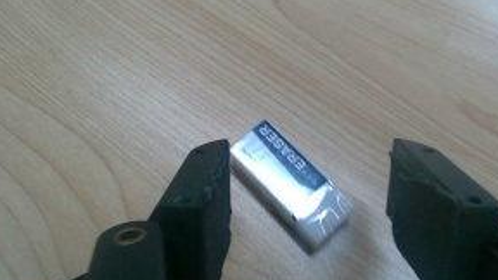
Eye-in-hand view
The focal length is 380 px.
From one end to the other, the eraser at pixel 289,182 is roughly 4.3 cm.
The width of the eraser at pixel 289,182 is 1.9 cm.
A straight line from the eraser at pixel 289,182 to the table at pixel 85,44 would be 10.7 cm long.
